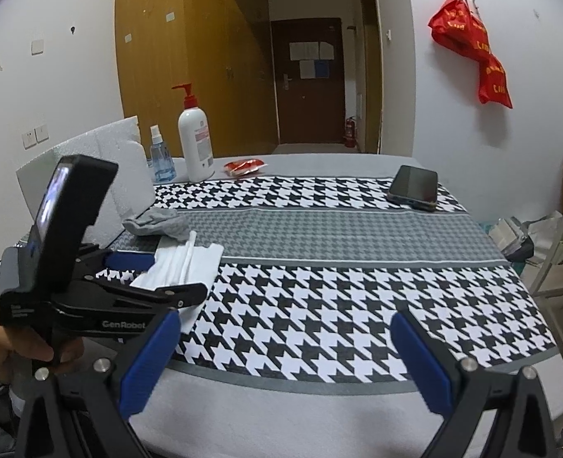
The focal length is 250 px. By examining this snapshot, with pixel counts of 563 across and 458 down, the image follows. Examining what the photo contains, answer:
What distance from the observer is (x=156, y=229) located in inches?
10.92

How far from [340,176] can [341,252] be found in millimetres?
223

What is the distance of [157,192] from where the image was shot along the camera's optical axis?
1.531 ft

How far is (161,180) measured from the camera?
20.43 inches

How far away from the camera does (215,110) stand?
66.40 inches

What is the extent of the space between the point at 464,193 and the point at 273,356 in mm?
1561

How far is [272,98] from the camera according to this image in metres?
3.382

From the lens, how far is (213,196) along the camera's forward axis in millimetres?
408

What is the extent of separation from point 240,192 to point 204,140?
14.8 centimetres

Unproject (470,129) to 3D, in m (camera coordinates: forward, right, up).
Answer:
(1.024, 1.031, 0.558)

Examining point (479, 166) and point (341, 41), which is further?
point (341, 41)

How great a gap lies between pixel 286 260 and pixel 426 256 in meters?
0.148

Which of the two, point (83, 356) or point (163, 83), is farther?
point (163, 83)

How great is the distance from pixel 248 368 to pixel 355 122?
3.817m

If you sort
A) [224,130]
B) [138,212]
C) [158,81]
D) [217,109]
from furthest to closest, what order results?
[224,130], [217,109], [158,81], [138,212]

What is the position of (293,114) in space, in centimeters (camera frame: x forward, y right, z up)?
(362.5, 18.6, 176.2)

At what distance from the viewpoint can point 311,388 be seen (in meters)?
0.136

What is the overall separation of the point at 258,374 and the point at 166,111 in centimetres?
168.6

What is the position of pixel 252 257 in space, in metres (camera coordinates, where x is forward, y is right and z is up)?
(0.260, -0.029, -0.030)

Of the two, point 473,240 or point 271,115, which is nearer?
point 473,240

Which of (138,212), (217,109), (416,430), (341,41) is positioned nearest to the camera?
(416,430)

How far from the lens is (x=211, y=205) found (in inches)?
15.00

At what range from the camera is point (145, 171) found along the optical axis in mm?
377
